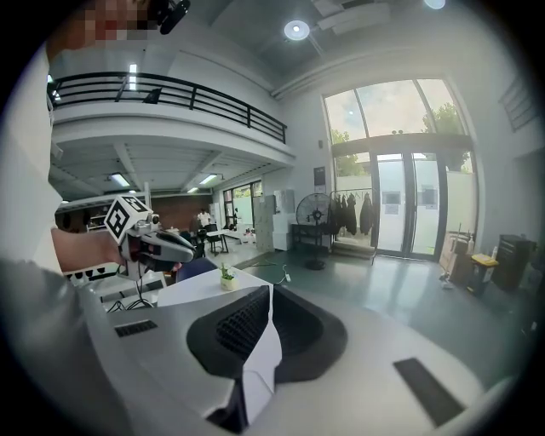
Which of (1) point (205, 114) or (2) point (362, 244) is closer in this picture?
(1) point (205, 114)

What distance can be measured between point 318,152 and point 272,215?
7.466 ft

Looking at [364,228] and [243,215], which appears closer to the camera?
[364,228]

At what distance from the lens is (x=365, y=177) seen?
2.729 m

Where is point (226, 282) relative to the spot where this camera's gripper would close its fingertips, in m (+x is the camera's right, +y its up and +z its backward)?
(-0.297, -0.348, -0.670)

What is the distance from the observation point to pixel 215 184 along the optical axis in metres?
5.743

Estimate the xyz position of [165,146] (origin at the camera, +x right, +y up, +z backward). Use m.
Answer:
(-2.269, 1.601, -2.027)

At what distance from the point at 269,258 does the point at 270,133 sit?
353.6 centimetres

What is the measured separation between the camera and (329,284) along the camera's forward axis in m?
1.919

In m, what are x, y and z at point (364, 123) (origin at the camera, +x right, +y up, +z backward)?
(2.434, 2.591, -2.411)

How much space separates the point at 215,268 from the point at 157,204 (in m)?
6.090

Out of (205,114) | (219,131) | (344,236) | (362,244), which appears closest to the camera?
(205,114)

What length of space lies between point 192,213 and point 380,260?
7352 millimetres

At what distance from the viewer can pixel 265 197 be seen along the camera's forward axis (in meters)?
4.054

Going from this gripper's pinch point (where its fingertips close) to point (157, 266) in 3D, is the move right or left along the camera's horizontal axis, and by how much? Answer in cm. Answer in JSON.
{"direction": "left", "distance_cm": 20.9}

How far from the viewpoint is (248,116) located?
102.48 inches

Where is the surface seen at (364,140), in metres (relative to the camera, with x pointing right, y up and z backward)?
(2.383, 2.078, -2.531)

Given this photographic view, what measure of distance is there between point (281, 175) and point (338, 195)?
78.37 inches

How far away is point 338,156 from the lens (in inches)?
120.69

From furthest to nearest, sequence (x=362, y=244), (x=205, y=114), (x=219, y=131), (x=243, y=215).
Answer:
(x=243, y=215)
(x=362, y=244)
(x=219, y=131)
(x=205, y=114)

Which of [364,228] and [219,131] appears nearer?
[219,131]

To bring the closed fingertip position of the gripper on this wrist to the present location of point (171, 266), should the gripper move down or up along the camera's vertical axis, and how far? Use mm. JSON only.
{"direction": "down", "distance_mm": 31}

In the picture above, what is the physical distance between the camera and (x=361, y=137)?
2.570 meters

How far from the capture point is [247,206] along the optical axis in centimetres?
589.0

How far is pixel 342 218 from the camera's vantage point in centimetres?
276.5

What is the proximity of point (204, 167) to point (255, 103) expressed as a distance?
232.9 cm

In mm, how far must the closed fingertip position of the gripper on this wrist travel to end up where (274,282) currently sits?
2266
